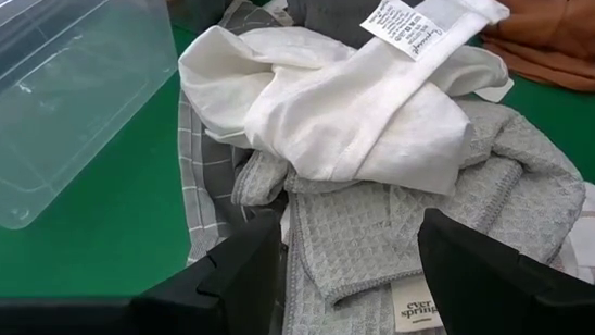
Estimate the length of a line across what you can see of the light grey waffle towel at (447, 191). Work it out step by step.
Real size: about 16.3 cm
Edge pixels: (291, 222), (573, 167)
Size in the image = sqrt((573 - 291)^2 + (222 - 167)^2) = 287 px
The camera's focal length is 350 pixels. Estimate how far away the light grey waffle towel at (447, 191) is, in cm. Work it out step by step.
Distance from the camera = focal length * real size / size in the image = 350 * 16.3 / 287 = 19.9 cm
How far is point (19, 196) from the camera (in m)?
0.247
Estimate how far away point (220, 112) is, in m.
0.221
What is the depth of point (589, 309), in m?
0.047
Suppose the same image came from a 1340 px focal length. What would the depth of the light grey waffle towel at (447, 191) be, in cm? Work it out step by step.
Distance from the camera = focal length * real size / size in the image = 1340 * 16.3 / 287 = 76.1 cm
